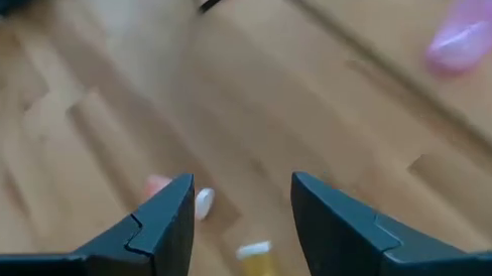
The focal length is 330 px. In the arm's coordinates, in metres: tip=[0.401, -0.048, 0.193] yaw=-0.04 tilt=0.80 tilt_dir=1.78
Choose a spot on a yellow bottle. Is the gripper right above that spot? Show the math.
Yellow bottle: pixel (260, 270)
Going straight down, the gripper lands at: (285, 237)
Gap right in the picture: about -0.023 m
Gap up in the picture: about -0.027 m
Picture right, in the arm's axes = (cos(yaw), sin(yaw)) = (cos(-0.04), sin(-0.04)) = (0.999, -0.040)
Picture up, in the arm's axes = (-sin(yaw), cos(yaw)) = (0.040, 0.999)
Move = gap right * picture right + gap up * picture up = -0.023 * (0.999, -0.040) + (-0.027) * (0.040, 0.999) = (-0.024, -0.026) m
Target = tip + move = (0.401, -0.048) + (-0.024, -0.026) = (0.377, -0.074) m
Length of the move = sqrt((-0.024)^2 + (-0.026)^2) = 0.035 m
Lined up (within 0.02 m)? 0.035 >= 0.02, so no
